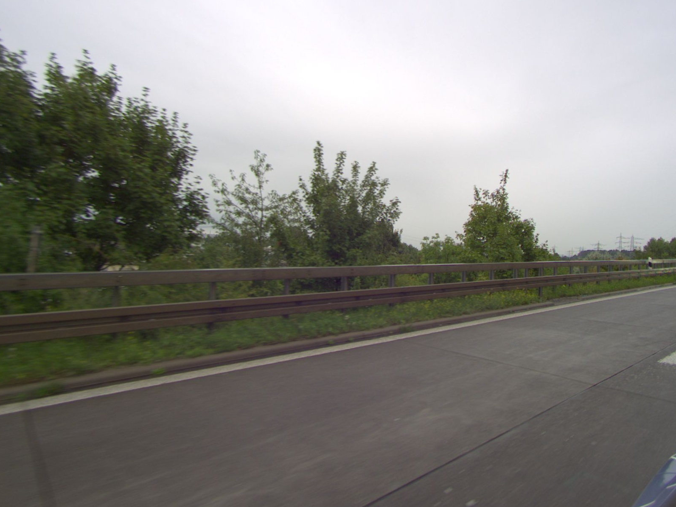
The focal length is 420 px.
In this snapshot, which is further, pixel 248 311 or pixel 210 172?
pixel 210 172

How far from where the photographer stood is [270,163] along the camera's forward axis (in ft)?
59.2

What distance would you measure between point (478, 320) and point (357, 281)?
6.02 metres

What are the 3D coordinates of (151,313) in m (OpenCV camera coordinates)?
(-2.47, 0.76, 5.64)

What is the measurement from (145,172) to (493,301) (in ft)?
29.6

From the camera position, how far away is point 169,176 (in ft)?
36.8

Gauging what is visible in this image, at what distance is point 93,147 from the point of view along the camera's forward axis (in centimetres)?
981

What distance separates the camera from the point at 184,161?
12609mm

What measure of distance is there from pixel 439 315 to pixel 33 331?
6.94 m

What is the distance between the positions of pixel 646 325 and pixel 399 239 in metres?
52.5

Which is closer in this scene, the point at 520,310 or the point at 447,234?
the point at 520,310

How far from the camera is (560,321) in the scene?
885 cm

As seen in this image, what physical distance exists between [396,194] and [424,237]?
8.32 m

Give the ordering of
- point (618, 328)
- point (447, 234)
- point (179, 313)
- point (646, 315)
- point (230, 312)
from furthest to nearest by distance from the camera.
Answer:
1. point (447, 234)
2. point (646, 315)
3. point (618, 328)
4. point (230, 312)
5. point (179, 313)

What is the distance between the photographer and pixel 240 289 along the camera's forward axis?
10.5 meters

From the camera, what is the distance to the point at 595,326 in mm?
8252

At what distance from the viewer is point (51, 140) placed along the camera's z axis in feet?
33.9

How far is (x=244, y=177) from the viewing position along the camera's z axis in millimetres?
17591

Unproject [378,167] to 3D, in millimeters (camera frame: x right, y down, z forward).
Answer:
(1400, -2817, 14301)

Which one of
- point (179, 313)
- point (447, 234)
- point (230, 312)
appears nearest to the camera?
point (179, 313)

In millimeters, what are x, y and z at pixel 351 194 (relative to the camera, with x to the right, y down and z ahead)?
(433, -1817, 13540)

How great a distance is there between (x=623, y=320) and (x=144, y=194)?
438 inches

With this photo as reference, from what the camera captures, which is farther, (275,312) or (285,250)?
(285,250)
